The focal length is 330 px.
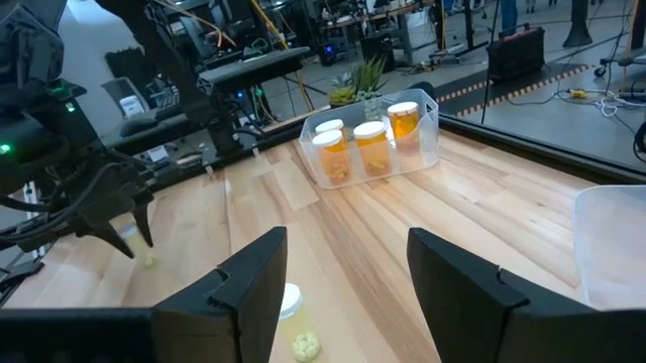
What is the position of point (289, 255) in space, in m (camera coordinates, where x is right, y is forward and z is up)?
(-0.037, 0.382, -0.085)

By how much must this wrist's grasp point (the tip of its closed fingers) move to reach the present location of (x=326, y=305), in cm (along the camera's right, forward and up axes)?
(-0.5, 19.2, -9.5)

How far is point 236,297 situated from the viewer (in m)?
0.061

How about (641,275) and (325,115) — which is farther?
(325,115)

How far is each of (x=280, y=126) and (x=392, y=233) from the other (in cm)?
51.7

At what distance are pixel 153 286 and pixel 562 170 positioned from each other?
510 mm

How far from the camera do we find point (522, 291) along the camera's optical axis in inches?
2.51

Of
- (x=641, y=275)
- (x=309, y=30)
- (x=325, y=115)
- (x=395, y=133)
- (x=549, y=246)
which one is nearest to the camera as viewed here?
(x=641, y=275)

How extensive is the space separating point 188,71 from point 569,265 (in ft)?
2.065

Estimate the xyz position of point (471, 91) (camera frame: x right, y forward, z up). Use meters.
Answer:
(1.428, 3.064, 0.866)

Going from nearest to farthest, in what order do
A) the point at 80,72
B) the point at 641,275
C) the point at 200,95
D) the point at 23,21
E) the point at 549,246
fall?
1. the point at 641,275
2. the point at 549,246
3. the point at 23,21
4. the point at 200,95
5. the point at 80,72

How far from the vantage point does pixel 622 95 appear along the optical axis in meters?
2.229

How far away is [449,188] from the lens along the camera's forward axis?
410 millimetres

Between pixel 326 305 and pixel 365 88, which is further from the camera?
pixel 365 88

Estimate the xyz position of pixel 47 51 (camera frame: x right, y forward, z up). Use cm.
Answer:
(-27.6, 32.7, 13.3)

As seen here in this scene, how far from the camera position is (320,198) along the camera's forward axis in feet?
1.574

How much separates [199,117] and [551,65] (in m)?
3.704

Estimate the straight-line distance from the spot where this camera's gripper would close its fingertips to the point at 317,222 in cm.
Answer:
32.0

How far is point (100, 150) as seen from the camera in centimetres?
37.0

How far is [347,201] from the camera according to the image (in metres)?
0.452

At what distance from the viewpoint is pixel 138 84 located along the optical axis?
12.712ft

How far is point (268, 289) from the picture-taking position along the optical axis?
0.262 feet

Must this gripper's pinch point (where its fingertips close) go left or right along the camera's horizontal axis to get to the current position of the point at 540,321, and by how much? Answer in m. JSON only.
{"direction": "right", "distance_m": 0.025}

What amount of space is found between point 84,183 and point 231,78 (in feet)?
2.764

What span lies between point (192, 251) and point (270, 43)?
1.284 meters

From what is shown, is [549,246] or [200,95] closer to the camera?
[549,246]

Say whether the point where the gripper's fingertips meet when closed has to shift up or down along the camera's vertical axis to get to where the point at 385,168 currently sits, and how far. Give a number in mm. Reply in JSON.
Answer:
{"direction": "up", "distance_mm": 39}
